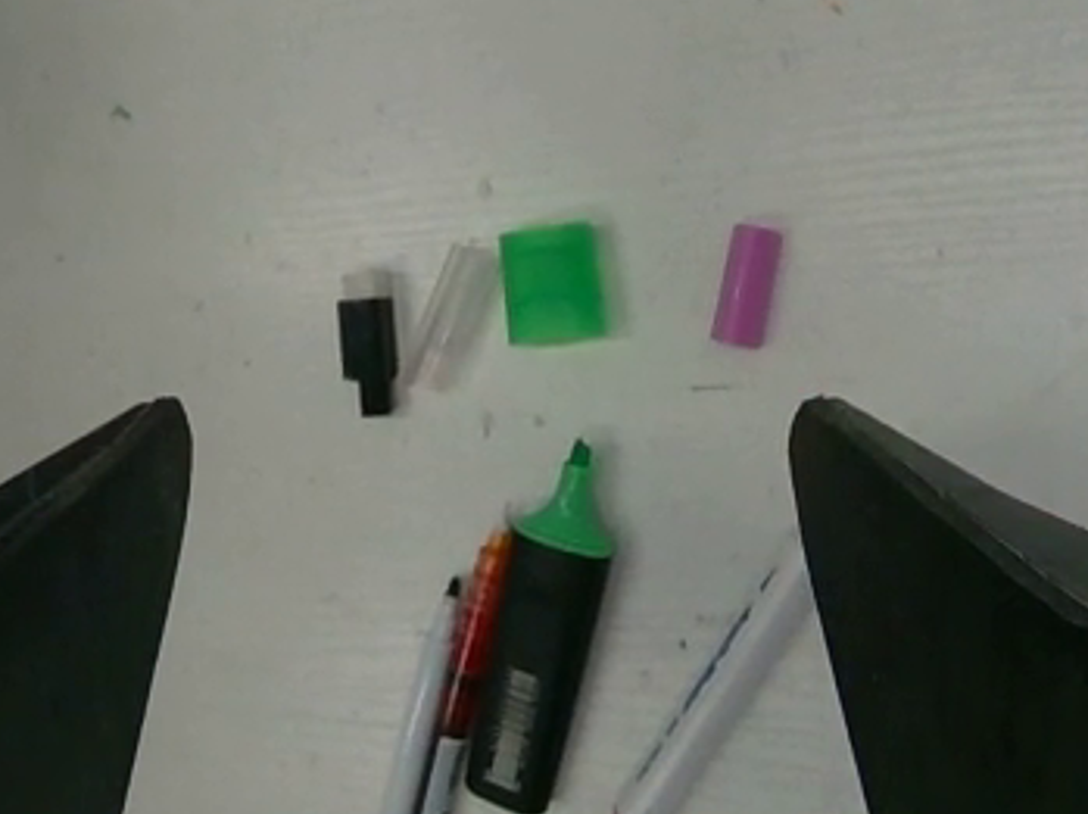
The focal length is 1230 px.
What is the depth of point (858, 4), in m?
0.31
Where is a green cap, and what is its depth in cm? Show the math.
Position in the image: (553, 291)
Endpoints: (544, 225), (561, 342)
Apparent size = √((561 - 544)² + (342 - 225)²) = 118 px
Real size ≈ 3.1 cm
Distance from the camera = focal length · real size / apparent size = 1230 · 3.1 / 118 = 32.3 cm
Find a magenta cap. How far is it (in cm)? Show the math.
Position in the image: (740, 322)
Endpoints: (736, 343), (759, 226)
Apparent size = √((759 - 736)² + (343 - 226)²) = 119 px
Real size ≈ 3.0 cm
Distance from the camera = focal length · real size / apparent size = 1230 · 3.0 / 119 = 31.0 cm
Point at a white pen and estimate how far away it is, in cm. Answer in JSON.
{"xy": [422, 712], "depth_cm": 34.1}
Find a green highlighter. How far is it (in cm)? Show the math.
Position in the image: (559, 553)
Endpoints: (511, 808), (582, 440)
Apparent size = √((582 - 511)² + (808 - 440)²) = 375 px
Real size ≈ 9.8 cm
Distance from the camera = focal length · real size / apparent size = 1230 · 9.8 / 375 = 32.1 cm
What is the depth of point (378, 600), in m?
0.35
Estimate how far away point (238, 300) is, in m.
0.37
